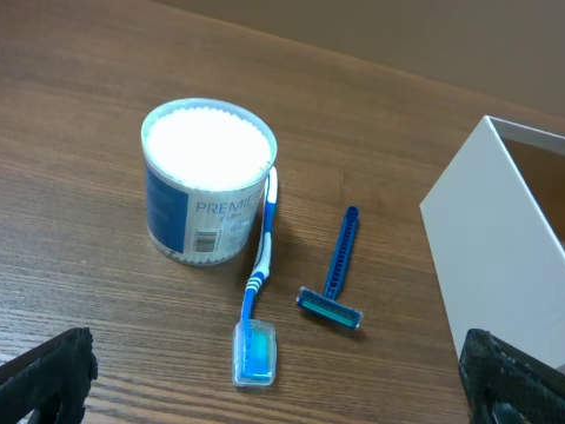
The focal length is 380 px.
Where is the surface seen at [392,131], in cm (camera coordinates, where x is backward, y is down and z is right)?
(-44.9, -9.5, 12.9)

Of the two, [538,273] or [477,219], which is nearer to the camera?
[538,273]

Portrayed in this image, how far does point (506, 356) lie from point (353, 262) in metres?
0.221

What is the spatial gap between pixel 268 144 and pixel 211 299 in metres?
0.106

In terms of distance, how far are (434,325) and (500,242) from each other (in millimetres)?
76

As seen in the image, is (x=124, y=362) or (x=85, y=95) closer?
(x=124, y=362)

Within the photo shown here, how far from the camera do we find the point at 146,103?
0.371 meters

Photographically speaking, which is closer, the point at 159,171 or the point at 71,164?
the point at 159,171

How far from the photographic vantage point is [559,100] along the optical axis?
0.603m

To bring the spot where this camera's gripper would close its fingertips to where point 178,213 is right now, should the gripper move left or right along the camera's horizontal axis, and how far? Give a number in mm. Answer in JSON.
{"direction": "left", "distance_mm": 59}

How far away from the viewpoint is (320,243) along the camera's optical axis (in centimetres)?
30.2

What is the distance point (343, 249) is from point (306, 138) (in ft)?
0.483

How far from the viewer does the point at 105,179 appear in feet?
0.960

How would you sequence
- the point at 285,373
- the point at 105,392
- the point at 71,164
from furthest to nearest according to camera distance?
the point at 71,164 → the point at 285,373 → the point at 105,392

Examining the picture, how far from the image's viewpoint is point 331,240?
1.007 ft

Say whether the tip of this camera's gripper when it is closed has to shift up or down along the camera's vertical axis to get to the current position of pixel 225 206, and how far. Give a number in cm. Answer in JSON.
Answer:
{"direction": "up", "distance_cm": 3.7}

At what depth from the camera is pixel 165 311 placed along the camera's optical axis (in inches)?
9.17

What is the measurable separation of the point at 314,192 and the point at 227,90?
169 millimetres

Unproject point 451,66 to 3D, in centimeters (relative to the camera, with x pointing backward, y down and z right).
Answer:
(-57.7, -22.0, 25.6)

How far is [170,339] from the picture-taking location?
22.2cm

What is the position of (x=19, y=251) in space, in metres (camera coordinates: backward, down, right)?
(-0.236, 0.025, -0.165)

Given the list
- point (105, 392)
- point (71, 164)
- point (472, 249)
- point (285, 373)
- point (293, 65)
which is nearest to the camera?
point (105, 392)

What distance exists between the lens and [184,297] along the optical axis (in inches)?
9.56

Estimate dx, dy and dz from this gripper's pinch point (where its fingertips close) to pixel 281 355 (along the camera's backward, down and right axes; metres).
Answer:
(-0.137, 0.053, 0.001)

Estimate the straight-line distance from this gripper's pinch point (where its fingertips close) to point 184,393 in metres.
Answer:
0.137

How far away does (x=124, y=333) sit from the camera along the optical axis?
0.714 feet

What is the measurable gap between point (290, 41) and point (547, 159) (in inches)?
14.68
